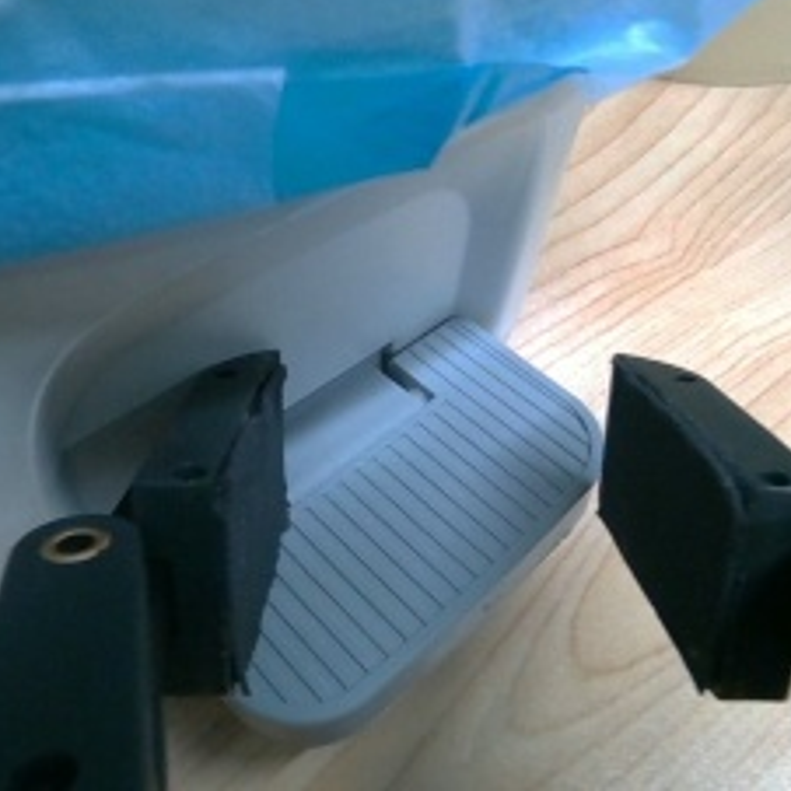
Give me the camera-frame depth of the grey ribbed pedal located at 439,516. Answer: 95 millimeters
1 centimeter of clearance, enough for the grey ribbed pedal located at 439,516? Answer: No
